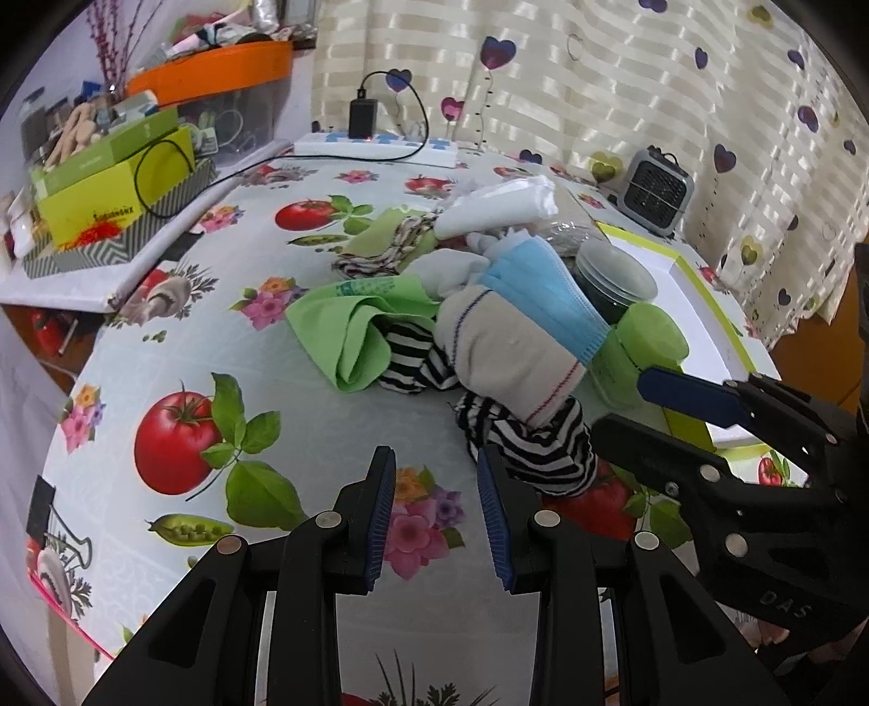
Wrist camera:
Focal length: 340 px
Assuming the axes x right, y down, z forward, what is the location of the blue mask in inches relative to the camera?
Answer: (2.3, -2.2, 7.6)
